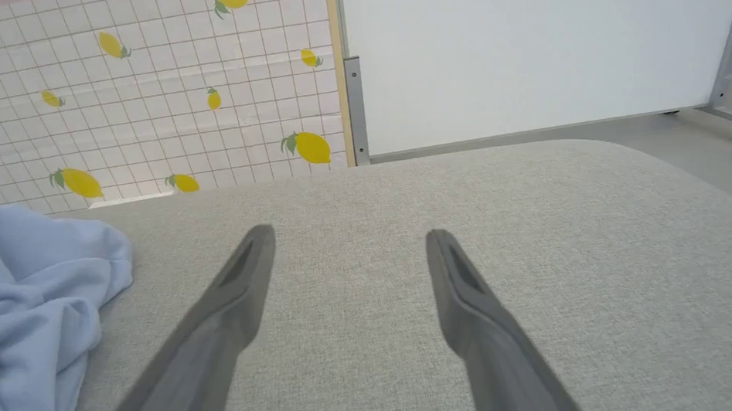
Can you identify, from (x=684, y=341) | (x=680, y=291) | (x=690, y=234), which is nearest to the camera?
(x=684, y=341)

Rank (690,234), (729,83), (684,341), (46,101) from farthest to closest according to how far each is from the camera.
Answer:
(729,83), (46,101), (690,234), (684,341)

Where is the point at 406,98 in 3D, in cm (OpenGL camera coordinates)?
(10.7, 28.8, -103.7)

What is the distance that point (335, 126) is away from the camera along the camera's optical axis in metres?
0.856

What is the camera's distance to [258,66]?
77.1cm

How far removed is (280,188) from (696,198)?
37.1cm

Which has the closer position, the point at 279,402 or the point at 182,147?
the point at 279,402

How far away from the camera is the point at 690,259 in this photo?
0.270 meters

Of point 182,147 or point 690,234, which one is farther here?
point 182,147

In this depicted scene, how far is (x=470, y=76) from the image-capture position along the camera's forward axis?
103.3cm

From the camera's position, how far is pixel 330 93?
0.818 m

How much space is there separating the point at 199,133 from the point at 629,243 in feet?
2.620

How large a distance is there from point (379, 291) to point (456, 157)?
0.228 meters

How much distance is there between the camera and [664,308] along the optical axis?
23.3 centimetres

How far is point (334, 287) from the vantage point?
0.258m

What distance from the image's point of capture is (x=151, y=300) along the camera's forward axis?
0.831 feet

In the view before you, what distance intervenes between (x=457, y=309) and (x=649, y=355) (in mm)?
185

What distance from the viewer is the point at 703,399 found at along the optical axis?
185 millimetres

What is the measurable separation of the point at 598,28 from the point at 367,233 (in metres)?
1.044

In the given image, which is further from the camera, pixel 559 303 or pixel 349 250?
pixel 349 250

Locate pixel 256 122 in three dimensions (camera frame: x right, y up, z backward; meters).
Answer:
(-0.244, 0.184, -0.829)

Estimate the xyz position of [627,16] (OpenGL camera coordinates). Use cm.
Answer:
(67.3, 48.8, -101.1)

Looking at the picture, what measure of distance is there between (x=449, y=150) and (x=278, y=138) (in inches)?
20.20
